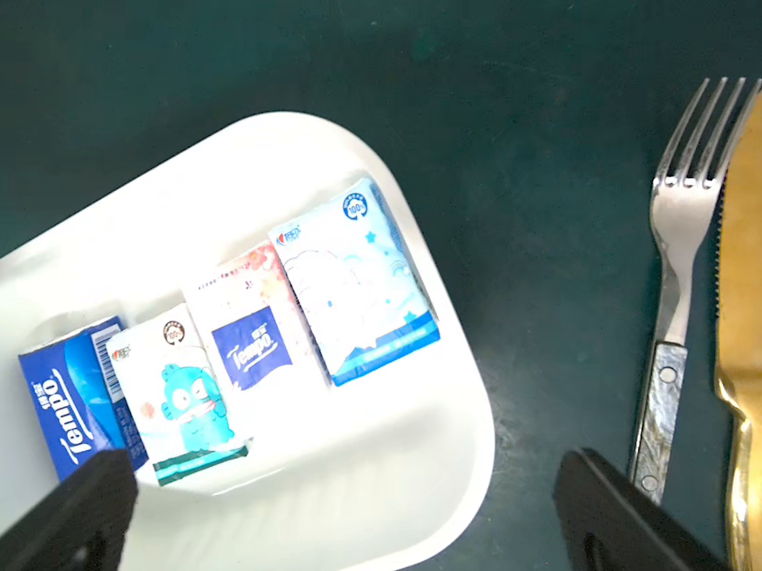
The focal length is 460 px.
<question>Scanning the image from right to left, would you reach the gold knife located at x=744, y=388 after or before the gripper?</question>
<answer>before</answer>
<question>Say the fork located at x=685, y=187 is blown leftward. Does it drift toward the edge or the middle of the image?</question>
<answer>the middle</answer>
